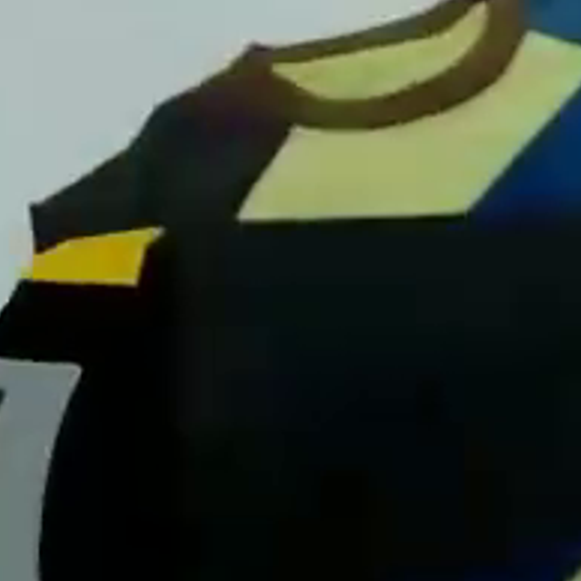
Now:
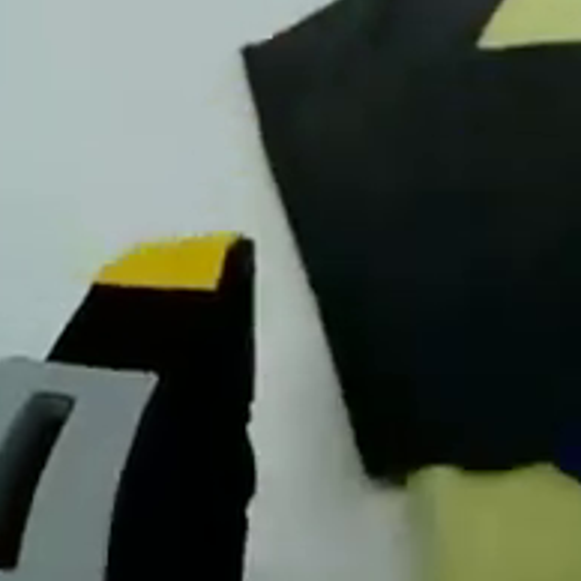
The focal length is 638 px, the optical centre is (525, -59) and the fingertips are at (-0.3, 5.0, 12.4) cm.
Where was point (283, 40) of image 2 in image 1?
[64, 199]
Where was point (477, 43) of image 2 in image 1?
[238, 216]
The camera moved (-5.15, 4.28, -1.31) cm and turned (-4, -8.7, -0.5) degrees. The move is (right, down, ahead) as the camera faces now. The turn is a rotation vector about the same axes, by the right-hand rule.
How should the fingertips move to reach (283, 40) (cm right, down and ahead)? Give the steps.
Match in image 1: (64, 199)
Lens distortion: too large to triangulate
Estimated depth: about 21.7 cm
Right of the camera: about -8.8 cm
Down from the camera: about 3.6 cm
Offset = (right, down, depth) - fingertips = (-8.8, 3.6, 21.7) - (-0.3, 5.0, 12.4) = (-8.5, -1.4, 9.3) cm
Between the fingers? no
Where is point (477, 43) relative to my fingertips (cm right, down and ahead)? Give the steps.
Match in image 1: (238, 216)
Lens distortion: too large to triangulate
Estimated depth: about 21.9 cm
Right of the camera = (x - centre x) * depth / focal length = (477 - 525) * 21.9 / 638 = -1.6 cm
Down from the camera = (y - centre y) * depth / focal length = (43 - (-59)) * 21.9 / 638 = 3.5 cm
Offset = (right, down, depth) - fingertips = (-1.6, 3.5, 21.9) - (-0.3, 5.0, 12.4) = (-1.3, -1.5, 9.5) cm
Between the fingers? no
